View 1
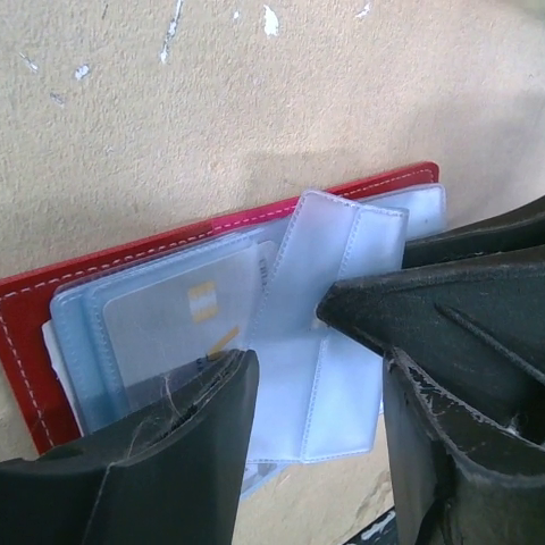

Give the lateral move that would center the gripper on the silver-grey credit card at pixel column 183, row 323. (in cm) 3.6 centimetres to the left.
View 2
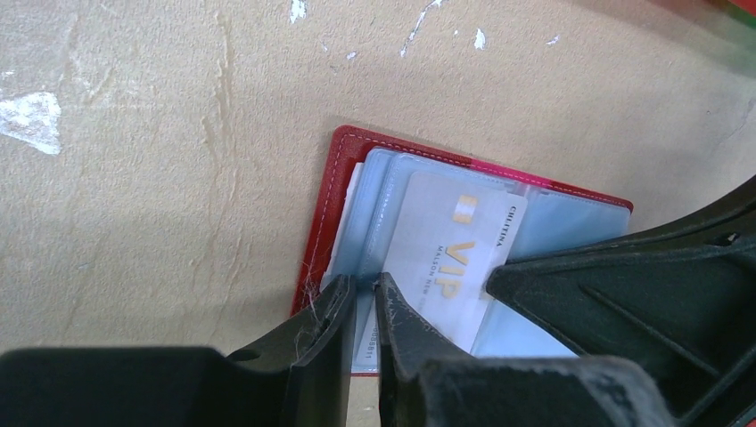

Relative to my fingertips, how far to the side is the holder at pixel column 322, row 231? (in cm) 1.6 centimetres to the left.
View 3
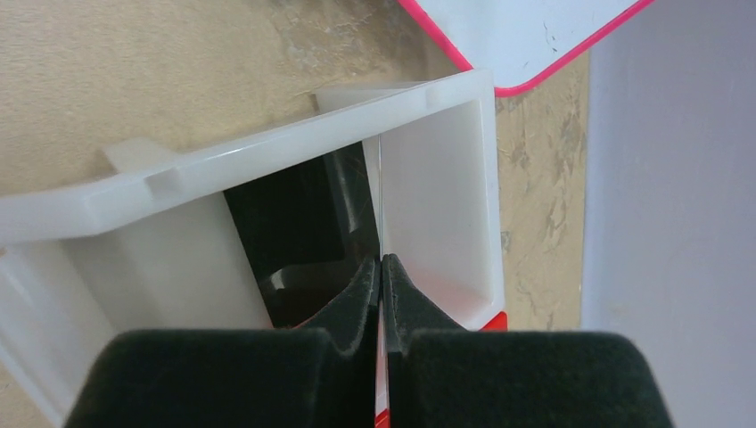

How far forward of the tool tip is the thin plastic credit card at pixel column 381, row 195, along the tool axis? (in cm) About 6.5 centimetres.
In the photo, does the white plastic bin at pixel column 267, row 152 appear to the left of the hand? Yes.
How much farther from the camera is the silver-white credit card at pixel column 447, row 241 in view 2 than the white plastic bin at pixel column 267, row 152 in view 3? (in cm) 5.7 centimetres.
